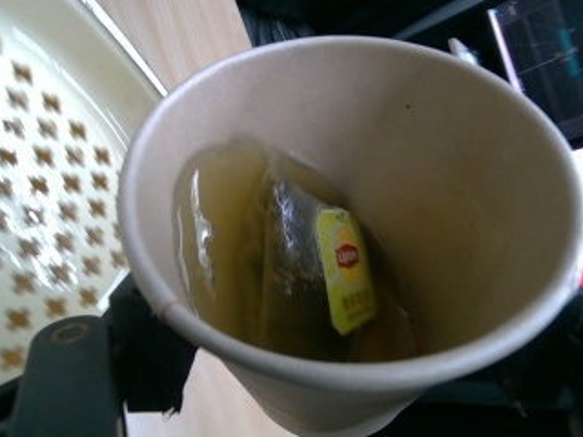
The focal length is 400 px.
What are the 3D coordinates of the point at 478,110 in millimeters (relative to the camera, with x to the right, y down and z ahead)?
(40, -23, 83)

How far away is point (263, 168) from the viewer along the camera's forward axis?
0.10 metres

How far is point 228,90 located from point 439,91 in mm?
47

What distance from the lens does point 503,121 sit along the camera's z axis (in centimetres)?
7.9

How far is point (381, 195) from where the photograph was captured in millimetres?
118

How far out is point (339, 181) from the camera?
121 millimetres

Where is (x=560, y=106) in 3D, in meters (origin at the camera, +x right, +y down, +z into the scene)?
(1.292, -0.538, 1.877)

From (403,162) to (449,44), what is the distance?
2.06m

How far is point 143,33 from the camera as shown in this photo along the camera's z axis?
1.080ft

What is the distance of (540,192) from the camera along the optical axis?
0.07 meters

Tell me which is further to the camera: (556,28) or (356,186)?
(556,28)

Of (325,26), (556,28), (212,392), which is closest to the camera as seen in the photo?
(212,392)

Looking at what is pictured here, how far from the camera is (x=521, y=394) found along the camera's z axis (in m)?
0.08

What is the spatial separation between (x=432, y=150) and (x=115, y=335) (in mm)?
79

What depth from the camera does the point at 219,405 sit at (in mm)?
298

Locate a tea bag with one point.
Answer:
(310, 264)

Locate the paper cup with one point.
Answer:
(365, 226)

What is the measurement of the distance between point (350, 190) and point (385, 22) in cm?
215.5

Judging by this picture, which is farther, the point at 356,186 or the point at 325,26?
the point at 325,26
